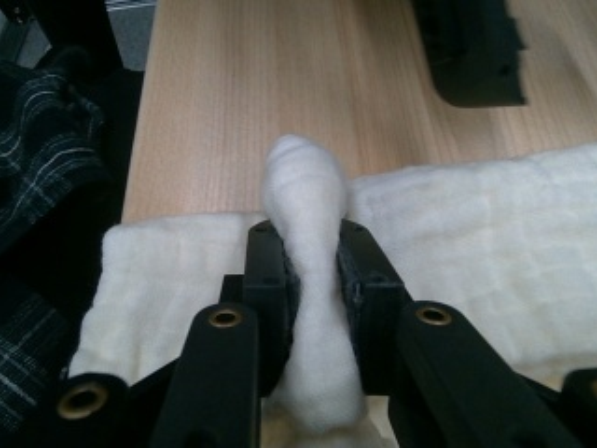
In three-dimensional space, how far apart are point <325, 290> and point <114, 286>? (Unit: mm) 76
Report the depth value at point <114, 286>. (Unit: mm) 124
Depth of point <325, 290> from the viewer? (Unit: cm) 8.3
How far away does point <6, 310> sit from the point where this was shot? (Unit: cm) 15.9
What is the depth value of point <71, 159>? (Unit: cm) 16.9
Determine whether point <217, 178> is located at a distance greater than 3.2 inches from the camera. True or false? true
